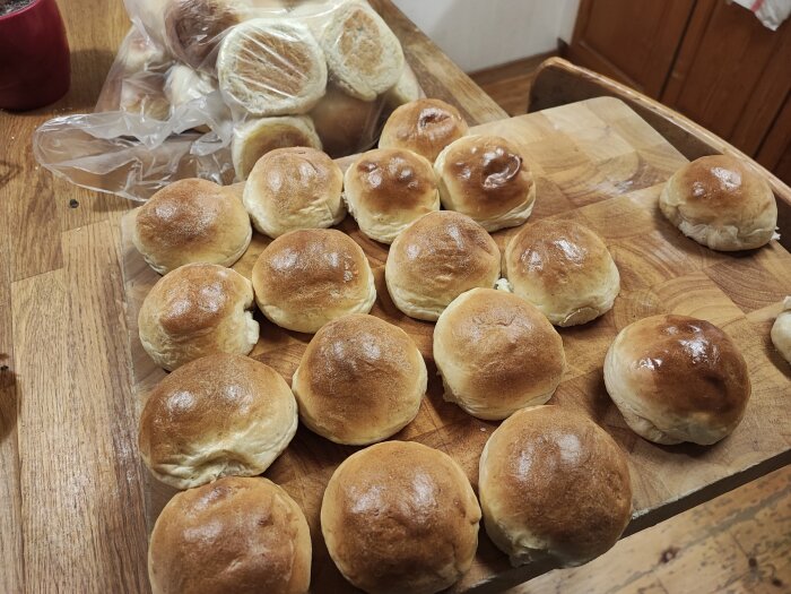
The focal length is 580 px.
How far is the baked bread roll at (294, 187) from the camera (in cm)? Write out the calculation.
Opposite edges: (242, 193), (343, 194)
Physical size ≈ 7.7 cm
Size in the image = sqrt((343 - 242)^2 + (194 - 193)^2) = 101 px
Depth = focal length * physical size / size in the image = 580 * 7.7 / 101 = 44.2 cm
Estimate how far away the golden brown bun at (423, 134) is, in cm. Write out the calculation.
Opposite edges: (391, 113), (465, 134)
Physical size ≈ 6.7 cm
Size in the image = sqrt((465 - 391)^2 + (134 - 113)^2) = 77 px
Depth = focal length * physical size / size in the image = 580 * 6.7 / 77 = 50.5 cm
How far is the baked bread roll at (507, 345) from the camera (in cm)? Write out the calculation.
Opposite edges: (432, 356), (566, 356)
Physical size ≈ 8.3 cm
Size in the image = 566 - 432 = 134 px
Depth = focal length * physical size / size in the image = 580 * 8.3 / 134 = 35.9 cm
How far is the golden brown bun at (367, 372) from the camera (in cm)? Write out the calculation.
Opposite edges: (292, 380), (428, 380)
Physical size ≈ 8.1 cm
Size in the image = 428 - 292 = 136 px
Depth = focal length * physical size / size in the image = 580 * 8.1 / 136 = 34.5 cm
